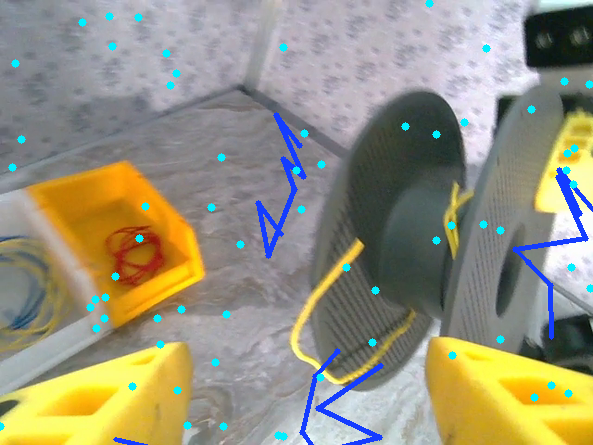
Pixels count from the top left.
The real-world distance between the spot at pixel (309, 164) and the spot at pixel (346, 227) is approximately 57.6 cm.
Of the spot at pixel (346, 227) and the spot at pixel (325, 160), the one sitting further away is the spot at pixel (325, 160).
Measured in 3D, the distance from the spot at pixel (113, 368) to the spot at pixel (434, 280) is 16.6 cm.
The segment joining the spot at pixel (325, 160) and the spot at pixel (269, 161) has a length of 13.5 cm.
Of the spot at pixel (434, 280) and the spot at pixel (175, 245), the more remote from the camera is the spot at pixel (175, 245).
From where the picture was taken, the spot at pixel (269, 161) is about 70.9 cm away.
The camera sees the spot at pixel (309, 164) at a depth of 74.7 cm.
